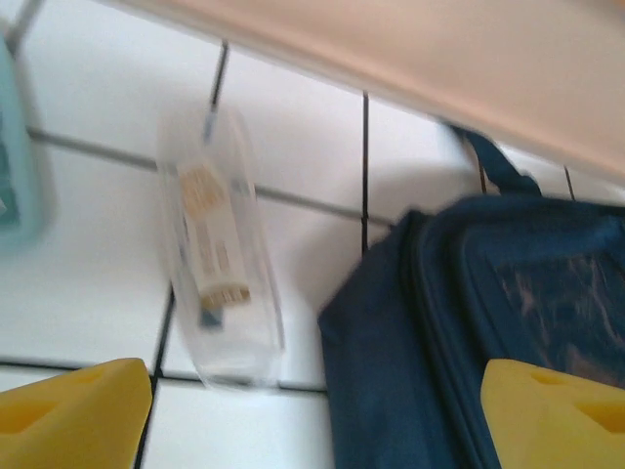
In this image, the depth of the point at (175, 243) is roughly 186 mm.
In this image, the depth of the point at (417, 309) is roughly 178 mm.
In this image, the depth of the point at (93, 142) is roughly 189 mm.
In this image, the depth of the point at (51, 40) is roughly 199 mm.
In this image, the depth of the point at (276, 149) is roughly 229 mm.
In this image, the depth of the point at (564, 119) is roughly 331 mm.
